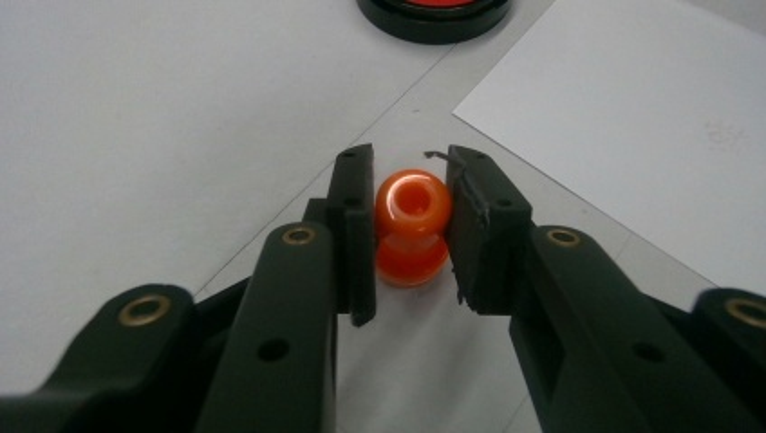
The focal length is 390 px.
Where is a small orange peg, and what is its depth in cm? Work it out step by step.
Location: (412, 202)
Endpoints: (413, 170), (413, 285)
Size in pixels = 285 − 170 = 115 px
True size ≈ 3.3 cm
Depth = focal length × true size / size in pixels = 390 × 3.3 / 115 = 11.2 cm
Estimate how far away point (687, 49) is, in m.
0.154
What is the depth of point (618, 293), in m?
0.061
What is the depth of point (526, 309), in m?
0.078
